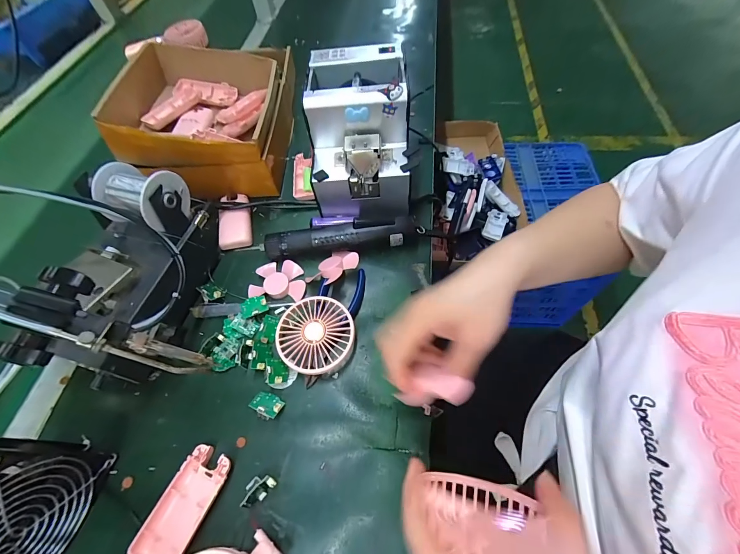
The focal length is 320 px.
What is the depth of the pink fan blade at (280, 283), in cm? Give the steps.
Opposite edges: (248, 286), (306, 286)
Real size parallel to the image plane ≈ 7.4 cm
Size in the image = 306 − 248 = 58 px
Depth = focal length × real size / size in the image = 320 × 7.4 / 58 = 40.8 cm
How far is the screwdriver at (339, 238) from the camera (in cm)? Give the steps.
Opposite edges: (264, 248), (415, 227)
Real size parallel to the image plane ≈ 20.1 cm
Size in the image = √((415 − 264)² + (248 − 227)²) = 152 px
Depth = focal length × real size / size in the image = 320 × 20.1 / 152 = 42.3 cm
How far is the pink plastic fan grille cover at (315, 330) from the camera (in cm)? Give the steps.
Opposite edges: (275, 335), (355, 335)
Real size parallel to the image plane ≈ 9.2 cm
Size in the image = 355 − 275 = 80 px
Depth = focal length × real size / size in the image = 320 × 9.2 / 80 = 36.8 cm
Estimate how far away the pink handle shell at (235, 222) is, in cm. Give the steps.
Opposite edges: (238, 193), (242, 248)
Real size parallel to the image plane ≈ 7.9 cm
Size in the image = √((242 − 238)² + (248 − 193)²) = 55 px
Depth = focal length × real size / size in the image = 320 × 7.9 / 55 = 46.0 cm
